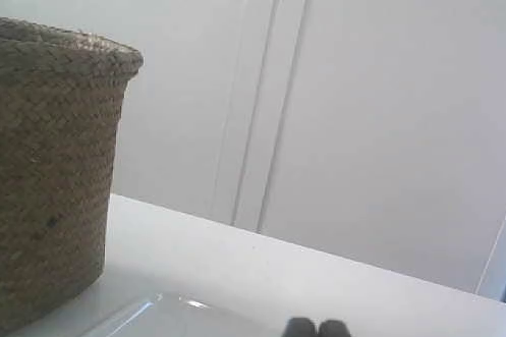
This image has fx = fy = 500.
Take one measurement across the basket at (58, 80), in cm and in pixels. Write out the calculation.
Physical size ≈ 26.0 cm
Edges: (67, 31), (67, 299)
Size in the image = 299 - 31 = 268 px
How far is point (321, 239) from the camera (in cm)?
94.7
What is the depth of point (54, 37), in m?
0.486
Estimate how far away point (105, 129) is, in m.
0.441
